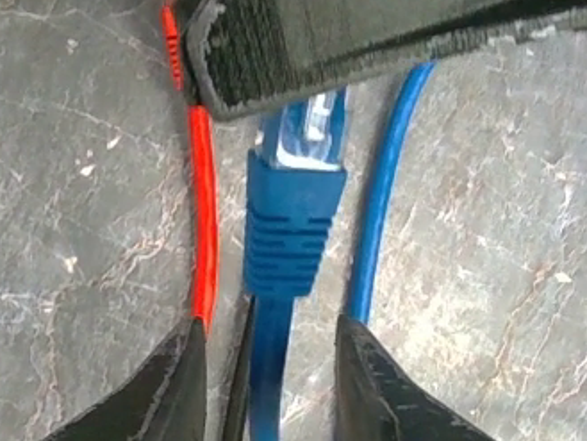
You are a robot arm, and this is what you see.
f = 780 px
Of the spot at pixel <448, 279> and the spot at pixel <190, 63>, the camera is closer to the spot at pixel <190, 63>.
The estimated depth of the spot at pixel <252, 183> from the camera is 11.6 centimetres.
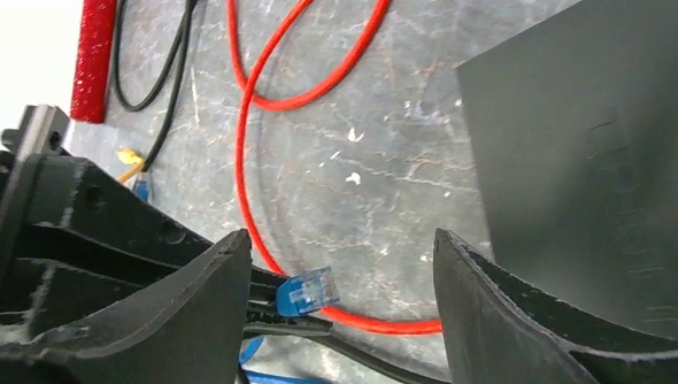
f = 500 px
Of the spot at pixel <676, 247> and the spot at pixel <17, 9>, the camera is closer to the spot at pixel <676, 247>.
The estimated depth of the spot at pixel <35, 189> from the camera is 13.6 centimetres.
